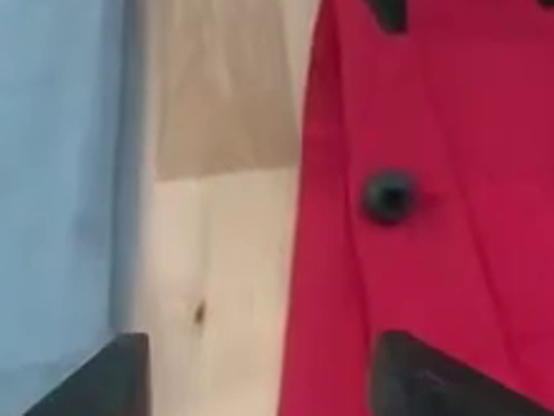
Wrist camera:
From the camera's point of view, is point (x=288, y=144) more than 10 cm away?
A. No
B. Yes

B. Yes

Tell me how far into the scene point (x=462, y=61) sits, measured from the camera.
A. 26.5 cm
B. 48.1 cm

A. 26.5 cm

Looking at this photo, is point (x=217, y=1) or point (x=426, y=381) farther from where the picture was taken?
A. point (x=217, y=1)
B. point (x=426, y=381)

A. point (x=217, y=1)

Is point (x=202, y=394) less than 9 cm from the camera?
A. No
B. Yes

A. No

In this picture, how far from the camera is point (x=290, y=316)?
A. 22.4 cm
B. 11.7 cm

A. 22.4 cm

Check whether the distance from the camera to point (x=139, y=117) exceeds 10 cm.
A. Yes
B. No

A. Yes

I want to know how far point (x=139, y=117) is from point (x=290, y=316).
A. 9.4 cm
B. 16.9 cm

A. 9.4 cm

